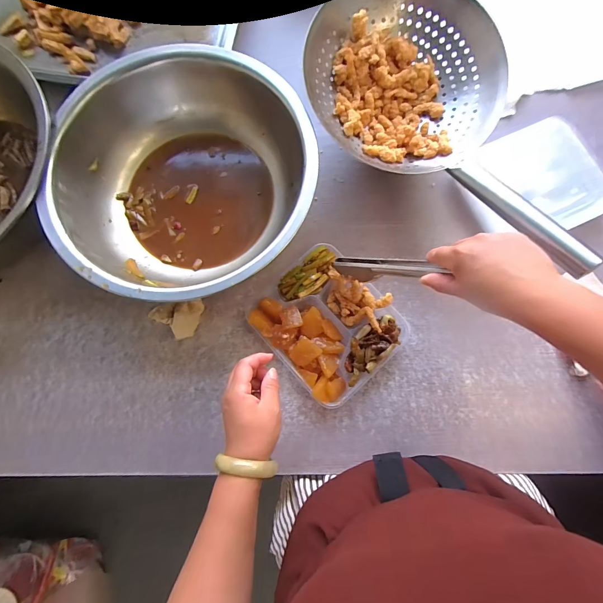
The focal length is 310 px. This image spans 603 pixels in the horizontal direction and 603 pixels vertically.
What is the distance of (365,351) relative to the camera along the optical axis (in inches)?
18.64

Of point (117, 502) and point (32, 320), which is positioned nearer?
point (32, 320)

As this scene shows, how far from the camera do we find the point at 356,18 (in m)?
0.459

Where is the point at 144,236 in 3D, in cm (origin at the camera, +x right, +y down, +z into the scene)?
(-27.1, -11.2, 54.3)

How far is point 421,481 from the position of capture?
35.2cm

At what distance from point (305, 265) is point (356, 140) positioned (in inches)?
8.35

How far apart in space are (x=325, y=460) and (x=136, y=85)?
2.250 ft

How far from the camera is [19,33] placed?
60.4cm

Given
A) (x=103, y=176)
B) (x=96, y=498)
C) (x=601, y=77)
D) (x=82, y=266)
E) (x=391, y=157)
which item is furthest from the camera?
(x=96, y=498)

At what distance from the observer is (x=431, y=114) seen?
0.514 metres

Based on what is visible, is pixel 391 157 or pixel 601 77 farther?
pixel 601 77

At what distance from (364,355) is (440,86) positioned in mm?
455

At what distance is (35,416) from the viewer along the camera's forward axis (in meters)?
0.502

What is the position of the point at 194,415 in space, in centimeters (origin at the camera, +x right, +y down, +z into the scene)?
(-16.7, 17.9, 49.4)

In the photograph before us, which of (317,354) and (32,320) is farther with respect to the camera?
(32,320)

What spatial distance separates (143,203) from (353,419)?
20.06 inches

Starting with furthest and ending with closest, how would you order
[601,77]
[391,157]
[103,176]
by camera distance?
[601,77] → [103,176] → [391,157]

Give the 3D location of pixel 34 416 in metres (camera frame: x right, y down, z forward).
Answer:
(-0.425, 0.184, 0.501)

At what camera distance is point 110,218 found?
531mm

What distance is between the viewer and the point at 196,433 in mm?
490

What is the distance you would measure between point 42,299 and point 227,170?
1.266 ft

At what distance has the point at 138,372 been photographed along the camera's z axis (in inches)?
20.08

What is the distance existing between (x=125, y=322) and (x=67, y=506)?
3.142ft
